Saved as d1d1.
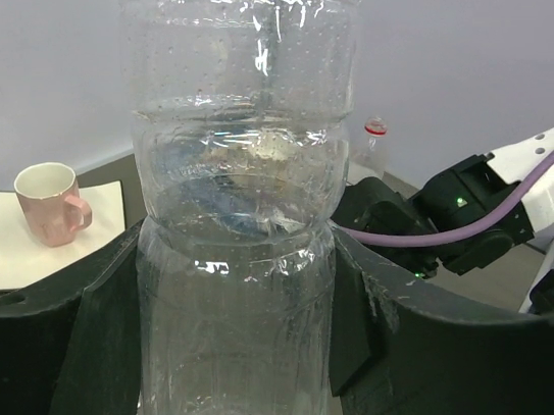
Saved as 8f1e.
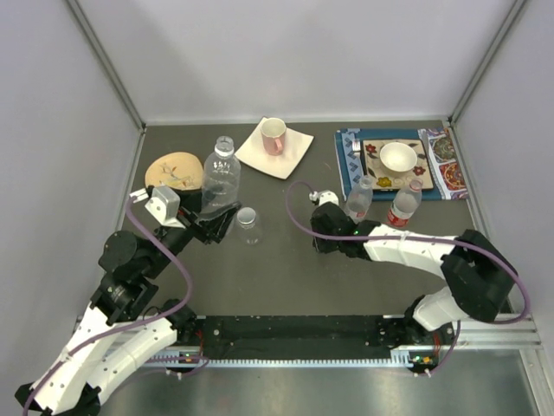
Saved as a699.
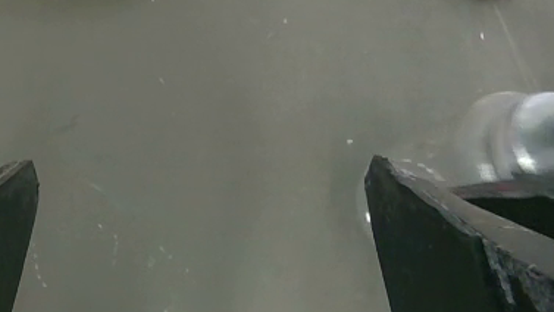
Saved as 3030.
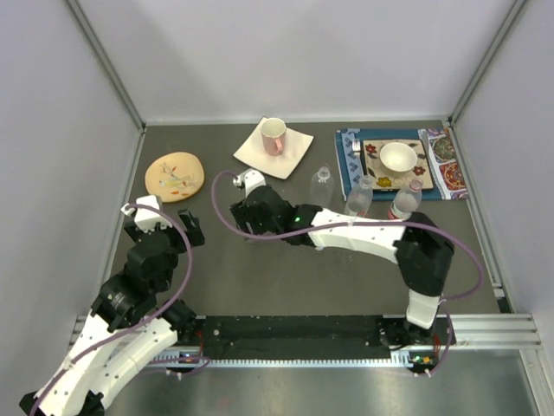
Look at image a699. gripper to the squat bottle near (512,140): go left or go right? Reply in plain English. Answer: Right, that's it.
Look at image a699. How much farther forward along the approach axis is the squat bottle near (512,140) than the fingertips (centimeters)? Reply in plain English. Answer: Roughly 6.5 cm ahead of the tips.
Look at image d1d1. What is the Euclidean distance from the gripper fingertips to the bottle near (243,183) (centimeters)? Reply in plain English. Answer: 5.1 cm, roughly.
